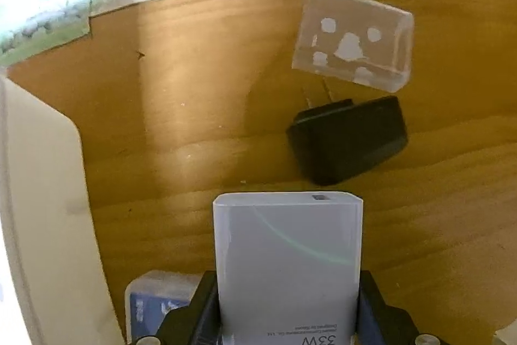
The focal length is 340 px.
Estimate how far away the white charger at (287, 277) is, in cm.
10.4
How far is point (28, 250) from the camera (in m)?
0.098
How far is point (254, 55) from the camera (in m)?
0.177
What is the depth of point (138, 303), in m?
0.140
